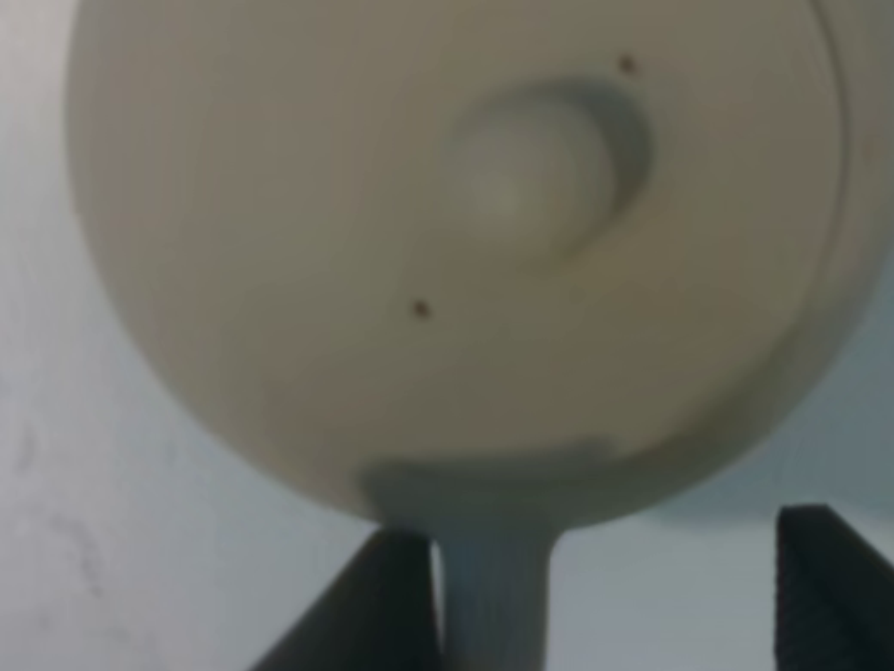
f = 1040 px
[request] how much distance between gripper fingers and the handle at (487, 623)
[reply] roughly 1.3 cm
